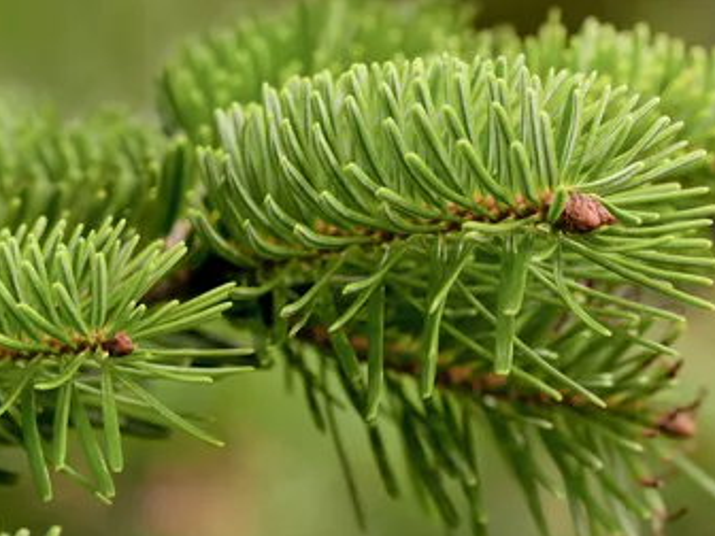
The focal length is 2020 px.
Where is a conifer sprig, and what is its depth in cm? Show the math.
Position in the image: (454, 198)
Endpoints: (203, 186), (709, 211)
Size in pixels = √((709 − 203)² + (211 − 186)²) = 507 px
Real size ≈ 7.5 cm
Distance from the camera = focal length × real size / size in pixels = 2020 × 7.5 / 507 = 29.9 cm
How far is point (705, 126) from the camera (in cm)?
35.0
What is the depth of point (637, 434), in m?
0.35
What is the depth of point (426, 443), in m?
0.35
